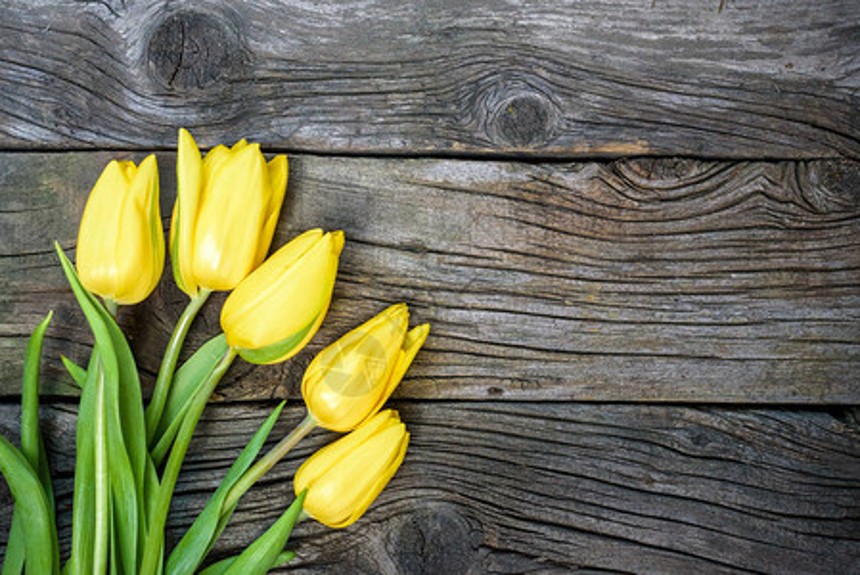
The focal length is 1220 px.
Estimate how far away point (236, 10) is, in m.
0.496
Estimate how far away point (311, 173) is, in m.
0.494
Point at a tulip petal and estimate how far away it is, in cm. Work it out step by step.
Location: (186, 211)
Endpoints: (182, 290), (188, 133)
Size in pixels = √((188 - 182)² + (290 - 133)²) = 157 px
Actual size ≈ 5.7 cm
Depth = focal length · actual size / size in pixels = 1220 · 5.7 / 157 = 44.3 cm
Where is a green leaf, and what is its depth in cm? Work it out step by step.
Location: (33, 411)
Endpoints: (39, 324), (52, 520)
Size in pixels = √((52 - 39)² + (520 - 324)²) = 196 px
Actual size ≈ 7.3 cm
Depth = focal length · actual size / size in pixels = 1220 · 7.3 / 196 = 45.4 cm
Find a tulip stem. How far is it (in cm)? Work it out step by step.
Location: (171, 365)
Endpoints: (146, 443), (200, 290)
Size in pixels = √((200 - 146)² + (443 - 290)²) = 162 px
Actual size ≈ 6.1 cm
Depth = focal length · actual size / size in pixels = 1220 · 6.1 / 162 = 45.9 cm
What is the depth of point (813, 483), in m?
0.503
